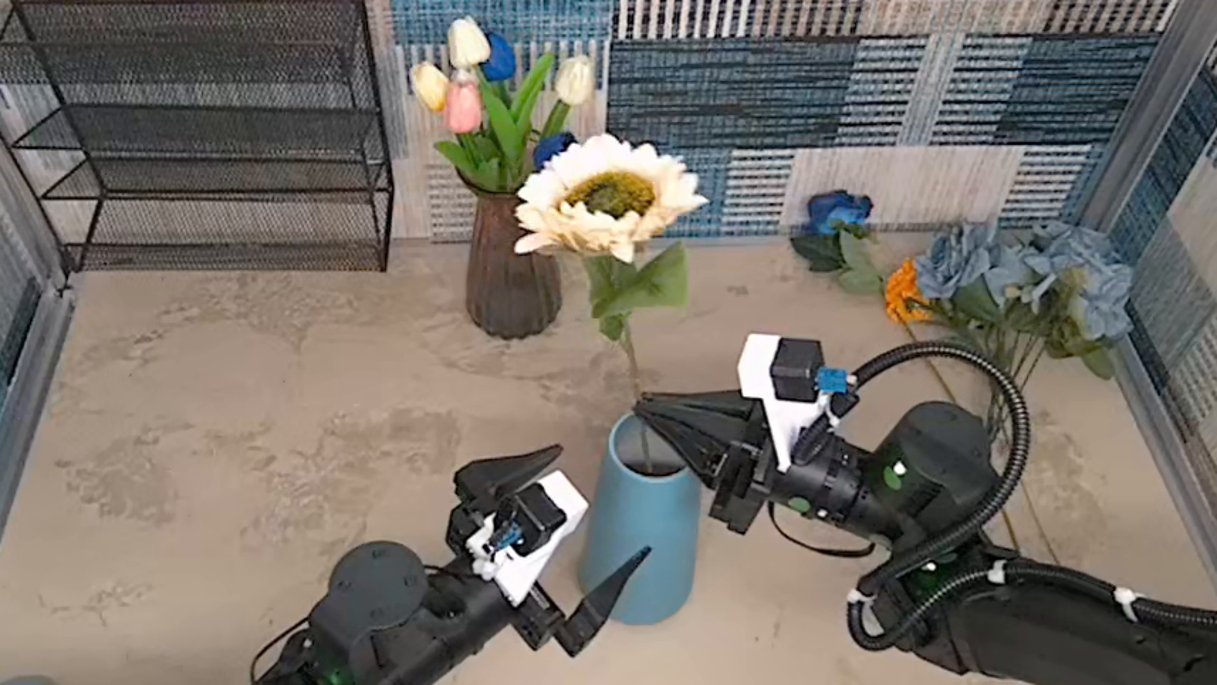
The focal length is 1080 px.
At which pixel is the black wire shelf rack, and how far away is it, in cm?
(176, 108), 112.9 cm
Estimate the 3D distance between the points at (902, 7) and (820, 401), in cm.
57.3
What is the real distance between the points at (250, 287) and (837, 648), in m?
0.72
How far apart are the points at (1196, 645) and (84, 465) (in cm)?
92.8
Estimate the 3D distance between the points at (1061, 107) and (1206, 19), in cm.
15.6
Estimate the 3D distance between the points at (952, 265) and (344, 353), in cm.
63.4
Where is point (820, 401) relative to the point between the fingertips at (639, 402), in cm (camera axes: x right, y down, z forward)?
10.4, -0.5, -9.0
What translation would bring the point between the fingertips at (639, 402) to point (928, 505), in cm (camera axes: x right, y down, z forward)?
16.7, 5.8, -10.2
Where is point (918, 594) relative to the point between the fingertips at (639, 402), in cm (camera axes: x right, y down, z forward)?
16.6, 11.6, -8.6
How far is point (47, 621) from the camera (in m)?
0.95
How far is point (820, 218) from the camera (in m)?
1.23
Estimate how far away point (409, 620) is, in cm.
61.4
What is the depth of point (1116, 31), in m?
1.09
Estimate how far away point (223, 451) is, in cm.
106.6
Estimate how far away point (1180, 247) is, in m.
1.12
